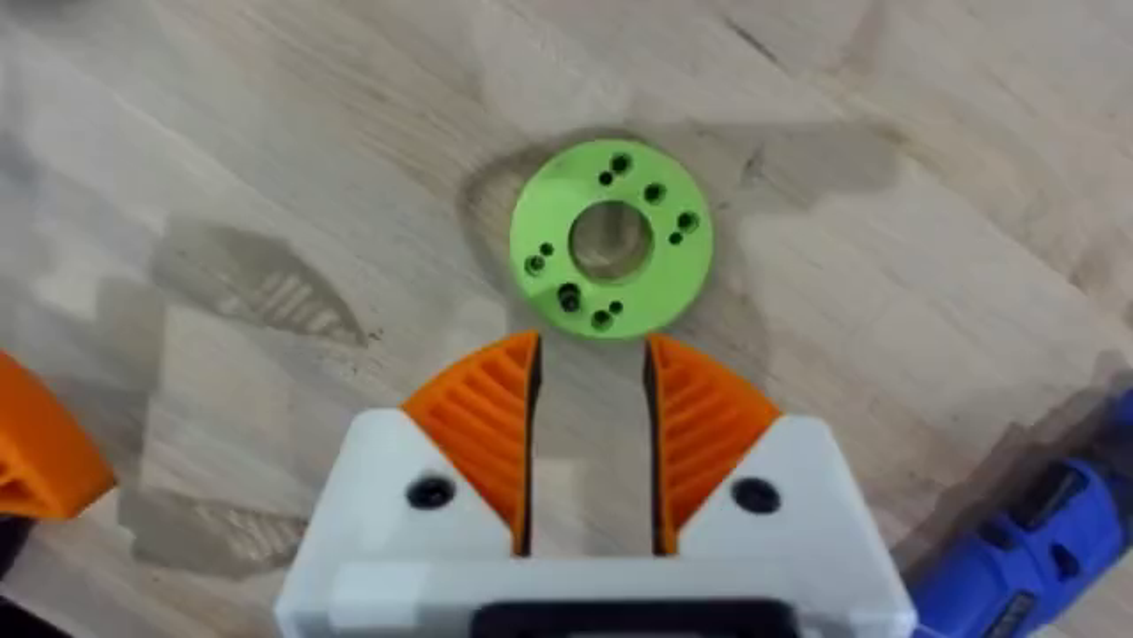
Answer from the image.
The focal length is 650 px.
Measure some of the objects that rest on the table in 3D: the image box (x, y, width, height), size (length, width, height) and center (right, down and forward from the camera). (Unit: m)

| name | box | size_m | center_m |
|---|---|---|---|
| green ring | [510, 140, 203, 198] | [0.086, 0.082, 0.020] | [0.019, -0.035, 0.287] |

